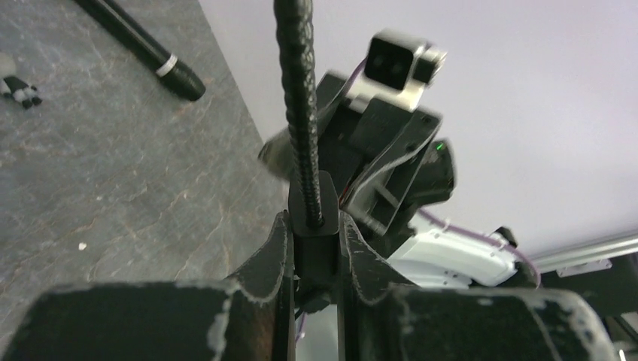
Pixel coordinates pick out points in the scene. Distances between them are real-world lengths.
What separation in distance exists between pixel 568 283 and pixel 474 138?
51.7 cm

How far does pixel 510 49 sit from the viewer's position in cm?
63.1

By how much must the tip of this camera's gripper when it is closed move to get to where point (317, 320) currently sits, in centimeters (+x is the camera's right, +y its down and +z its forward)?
(-1.3, 27.0, 52.8)

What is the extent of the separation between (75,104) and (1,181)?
0.119 meters

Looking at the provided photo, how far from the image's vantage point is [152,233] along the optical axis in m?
0.387

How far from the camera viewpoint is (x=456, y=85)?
26.41 inches

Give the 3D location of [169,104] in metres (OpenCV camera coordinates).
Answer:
(-0.236, -0.117, 0.493)

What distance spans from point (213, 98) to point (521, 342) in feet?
2.123

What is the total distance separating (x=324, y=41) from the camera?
698 mm

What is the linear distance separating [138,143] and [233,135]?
23.1 cm

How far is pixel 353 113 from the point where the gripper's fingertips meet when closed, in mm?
152

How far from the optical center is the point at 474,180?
71.9 cm

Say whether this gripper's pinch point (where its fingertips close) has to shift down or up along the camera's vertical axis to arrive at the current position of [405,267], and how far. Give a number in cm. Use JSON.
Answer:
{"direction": "down", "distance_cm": 10.5}

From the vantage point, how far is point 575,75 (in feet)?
2.035

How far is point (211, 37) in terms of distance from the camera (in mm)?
686

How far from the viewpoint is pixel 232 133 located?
2.074 ft

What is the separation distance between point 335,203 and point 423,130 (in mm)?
147

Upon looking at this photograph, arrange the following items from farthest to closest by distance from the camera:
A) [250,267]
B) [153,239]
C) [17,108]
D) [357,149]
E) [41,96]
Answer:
[153,239] → [41,96] → [17,108] → [357,149] → [250,267]

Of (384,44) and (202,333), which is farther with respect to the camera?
(384,44)

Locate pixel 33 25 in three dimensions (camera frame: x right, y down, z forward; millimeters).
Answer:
(-307, -165, 342)

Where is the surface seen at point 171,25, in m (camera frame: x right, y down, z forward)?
(-0.269, -0.274, 0.567)

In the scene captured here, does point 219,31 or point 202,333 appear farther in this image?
point 219,31

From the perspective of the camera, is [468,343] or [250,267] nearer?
[468,343]

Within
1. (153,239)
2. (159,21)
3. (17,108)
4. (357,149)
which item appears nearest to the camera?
(357,149)

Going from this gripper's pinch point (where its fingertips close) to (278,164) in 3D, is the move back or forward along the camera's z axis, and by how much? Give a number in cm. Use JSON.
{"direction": "forward", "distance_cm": 6.0}

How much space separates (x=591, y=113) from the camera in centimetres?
63.4

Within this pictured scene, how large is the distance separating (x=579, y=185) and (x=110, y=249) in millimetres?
832
